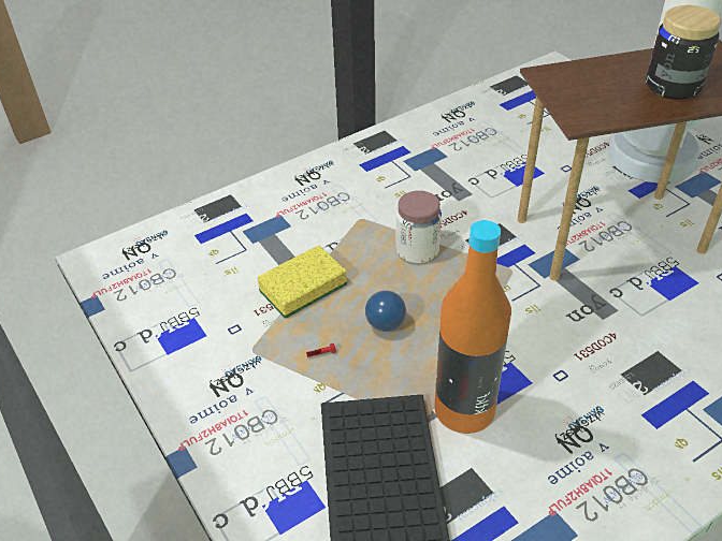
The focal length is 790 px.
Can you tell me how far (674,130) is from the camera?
1.226 meters

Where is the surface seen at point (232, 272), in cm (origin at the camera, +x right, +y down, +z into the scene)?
(-19.4, 0.2, 118.5)

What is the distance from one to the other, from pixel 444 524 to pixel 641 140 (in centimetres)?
73.0

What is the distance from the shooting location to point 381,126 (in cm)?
144.8

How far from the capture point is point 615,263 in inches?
46.41

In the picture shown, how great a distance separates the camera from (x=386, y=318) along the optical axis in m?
1.055

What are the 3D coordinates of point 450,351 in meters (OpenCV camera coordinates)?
(0.100, 0.090, 0.880)

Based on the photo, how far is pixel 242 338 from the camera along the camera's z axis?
3.578 feet

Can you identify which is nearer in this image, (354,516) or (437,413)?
(354,516)

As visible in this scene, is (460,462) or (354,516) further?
(460,462)

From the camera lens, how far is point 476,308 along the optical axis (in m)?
0.831

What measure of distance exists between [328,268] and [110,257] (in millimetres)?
353

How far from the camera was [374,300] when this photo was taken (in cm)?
106.4

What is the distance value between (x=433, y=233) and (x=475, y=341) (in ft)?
1.066

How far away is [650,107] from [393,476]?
0.553m

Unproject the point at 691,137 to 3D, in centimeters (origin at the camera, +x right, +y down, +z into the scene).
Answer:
(55.1, -22.1, 133.6)

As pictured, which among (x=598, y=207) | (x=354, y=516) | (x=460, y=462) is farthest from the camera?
(x=598, y=207)

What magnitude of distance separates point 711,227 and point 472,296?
51.2cm

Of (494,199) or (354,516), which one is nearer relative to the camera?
(354,516)

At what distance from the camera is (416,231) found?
113.6 cm

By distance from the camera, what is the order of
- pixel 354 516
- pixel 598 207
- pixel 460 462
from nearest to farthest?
pixel 354 516
pixel 460 462
pixel 598 207

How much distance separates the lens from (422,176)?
1.338 meters

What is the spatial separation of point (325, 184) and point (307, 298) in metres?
0.284
